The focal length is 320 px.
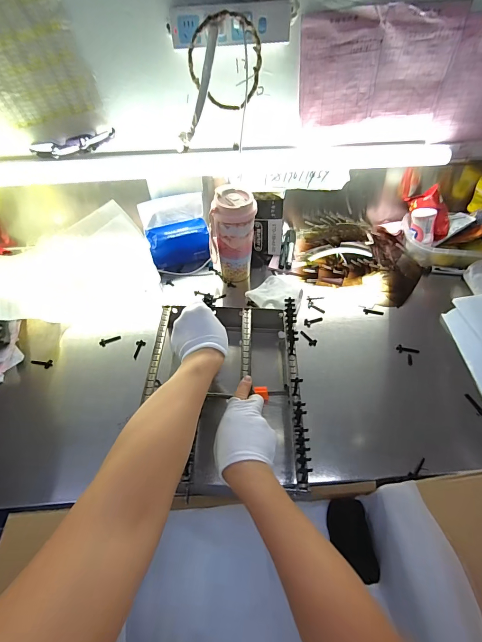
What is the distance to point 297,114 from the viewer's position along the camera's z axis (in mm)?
630

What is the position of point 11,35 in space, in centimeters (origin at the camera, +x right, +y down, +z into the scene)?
(-37.8, -46.9, 53.1)

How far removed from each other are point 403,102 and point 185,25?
1.401ft

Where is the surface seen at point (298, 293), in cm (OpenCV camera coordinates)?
(12.0, -5.8, 67.3)

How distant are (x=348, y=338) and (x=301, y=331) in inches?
3.59

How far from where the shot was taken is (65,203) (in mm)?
836

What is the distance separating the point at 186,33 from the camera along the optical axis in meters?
0.519

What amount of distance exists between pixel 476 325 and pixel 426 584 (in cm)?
45.1

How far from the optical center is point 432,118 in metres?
0.654

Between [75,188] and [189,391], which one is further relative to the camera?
[75,188]

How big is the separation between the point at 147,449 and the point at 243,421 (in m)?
0.170

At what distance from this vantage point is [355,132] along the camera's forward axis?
659 mm

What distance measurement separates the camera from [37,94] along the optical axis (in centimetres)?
59.0

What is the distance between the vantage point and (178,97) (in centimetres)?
60.9

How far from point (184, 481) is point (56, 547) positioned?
8.74 inches

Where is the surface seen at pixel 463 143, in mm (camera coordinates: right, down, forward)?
(478, -381, 695)

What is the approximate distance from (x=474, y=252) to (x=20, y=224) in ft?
3.516

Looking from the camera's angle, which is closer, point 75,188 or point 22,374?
point 22,374

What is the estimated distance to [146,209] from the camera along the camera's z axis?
2.292ft

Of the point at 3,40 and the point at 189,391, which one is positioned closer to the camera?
the point at 189,391

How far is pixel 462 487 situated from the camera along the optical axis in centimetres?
42.9

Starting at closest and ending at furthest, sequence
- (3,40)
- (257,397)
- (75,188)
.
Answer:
(257,397)
(3,40)
(75,188)

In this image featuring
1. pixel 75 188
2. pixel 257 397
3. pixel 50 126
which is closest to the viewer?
pixel 257 397
